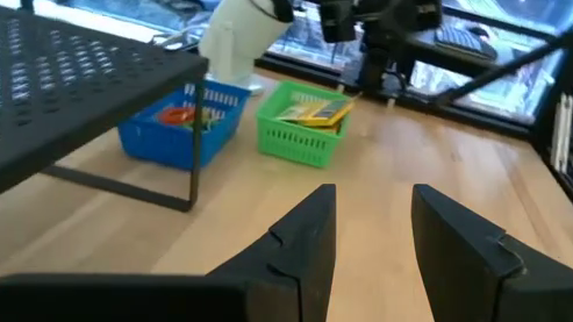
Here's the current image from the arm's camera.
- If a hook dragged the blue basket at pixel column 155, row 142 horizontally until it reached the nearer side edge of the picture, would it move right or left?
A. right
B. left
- B.
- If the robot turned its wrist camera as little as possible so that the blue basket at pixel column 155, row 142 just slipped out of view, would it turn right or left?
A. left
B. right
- B.
